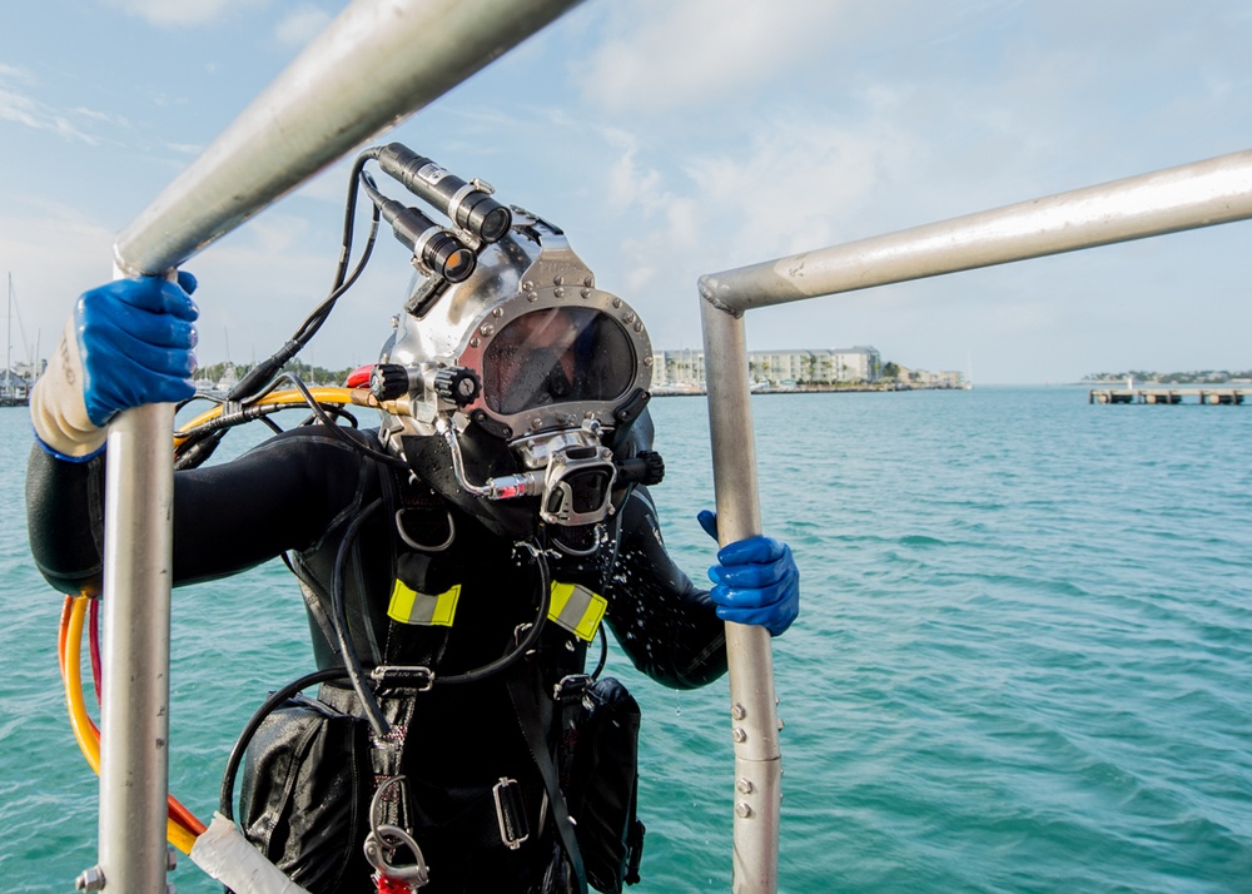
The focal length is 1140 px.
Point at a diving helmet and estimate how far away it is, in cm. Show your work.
Location: (518, 386)
Opposite edges: (478, 248), (571, 526)
Size in pixels = √((571 - 478)² + (526 - 248)²) = 293 px
Real size ≈ 35.1 cm
Distance = focal length · real size / size in pixels = 1140 · 35.1 / 293 = 136.6 cm
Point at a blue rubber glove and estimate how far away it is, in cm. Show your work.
Location: (115, 361)
Opposite edges: (41, 442), (193, 277)
Size in pixels = √((193 - 41)² + (442 - 277)²) = 224 px
Real size ≈ 18.7 cm
Distance = focal length · real size / size in pixels = 1140 · 18.7 / 224 = 95.2 cm
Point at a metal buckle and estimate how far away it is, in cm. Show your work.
Location: (392, 843)
Opposite edges: (374, 791), (411, 887)
Size in pixels = √((411 - 374)² + (887 - 791)²) = 103 px
Real size ≈ 11.8 cm
Distance = focal length · real size / size in pixels = 1140 · 11.8 / 103 = 130.6 cm
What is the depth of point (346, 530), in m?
1.444
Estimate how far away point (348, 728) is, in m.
1.372
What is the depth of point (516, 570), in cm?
148.7
